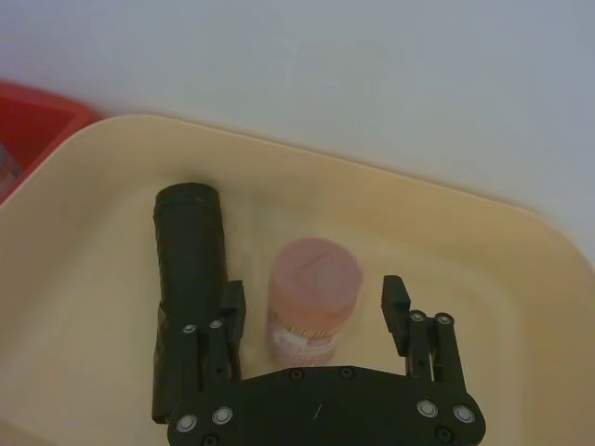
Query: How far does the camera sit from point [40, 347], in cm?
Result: 24.0 cm
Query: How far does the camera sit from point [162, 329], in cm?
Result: 23.2 cm
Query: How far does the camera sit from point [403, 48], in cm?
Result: 18.7 cm
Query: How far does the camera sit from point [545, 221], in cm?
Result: 22.9 cm
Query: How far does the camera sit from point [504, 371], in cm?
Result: 24.6 cm
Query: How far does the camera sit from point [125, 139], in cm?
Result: 26.8 cm
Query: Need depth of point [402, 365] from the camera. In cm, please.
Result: 24.6 cm
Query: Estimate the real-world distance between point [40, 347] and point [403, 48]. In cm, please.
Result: 28.9 cm
